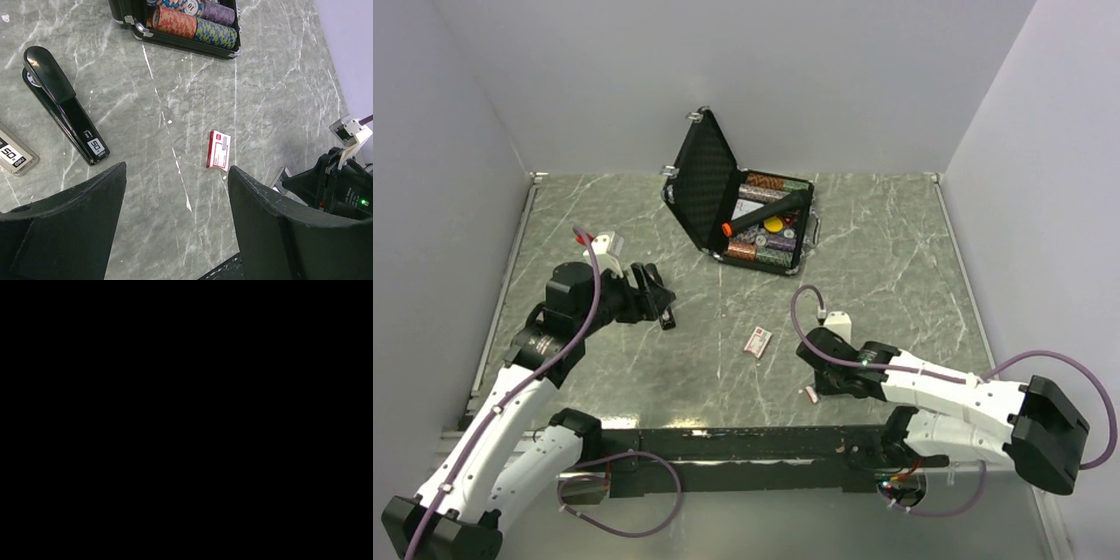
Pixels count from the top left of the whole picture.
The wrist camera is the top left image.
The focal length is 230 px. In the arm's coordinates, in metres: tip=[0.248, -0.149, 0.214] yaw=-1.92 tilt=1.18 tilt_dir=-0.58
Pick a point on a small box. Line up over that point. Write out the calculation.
Small box: pixel (220, 150)
Going straight down, the gripper lands at: (112, 182)
Offset right in the picture ≈ 0.178 m
Offset up in the picture ≈ 0.063 m
Picture right, in the arm's axes = (cos(yaw), sin(yaw)) = (cos(-1.92), sin(-1.92)) = (-0.342, -0.940)
Picture up, in the arm's axes = (-sin(yaw), cos(yaw)) = (0.940, -0.342)
Move = offset right × picture right + offset up × picture up = 0.178 × (-0.342, -0.940) + 0.063 × (0.940, -0.342) = (-0.002, -0.189) m
New position = tip + move = (0.248, -0.149) + (-0.002, -0.189) = (0.246, -0.338) m
Length of the move = √((-0.002)² + (-0.189)²) = 0.189 m
Lined up already (within 0.02 m)? 0.189 ≥ 0.02, so no
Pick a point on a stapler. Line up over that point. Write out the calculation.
Stapler: pixel (59, 102)
Going straight down, the gripper lands at: (112, 182)
Offset right in the picture ≈ -0.078 m
Offset up in the picture ≈ 0.081 m
Picture right, in the arm's axes = (cos(yaw), sin(yaw)) = (cos(-1.92), sin(-1.92)) = (-0.342, -0.940)
Picture up, in the arm's axes = (-sin(yaw), cos(yaw)) = (0.940, -0.342)
Move = offset right × picture right + offset up × picture up = -0.078 × (-0.342, -0.940) + 0.081 × (0.940, -0.342) = (0.103, 0.046) m
New position = tip + move = (0.248, -0.149) + (0.103, 0.046) = (0.351, -0.103) m
Length of the move = √(0.103² + 0.046²) = 0.113 m
Lined up already (within 0.02 m)? 0.113 ≥ 0.02, so no
